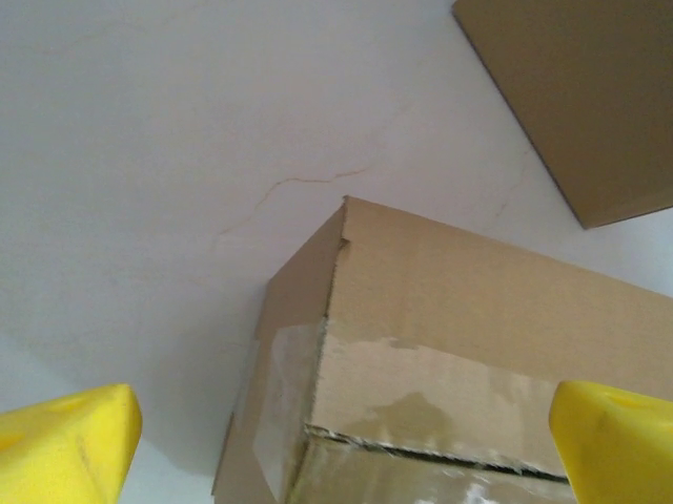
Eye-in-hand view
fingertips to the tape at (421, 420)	0.021 metres to the right, 0.018 metres down and 0.012 metres forward.
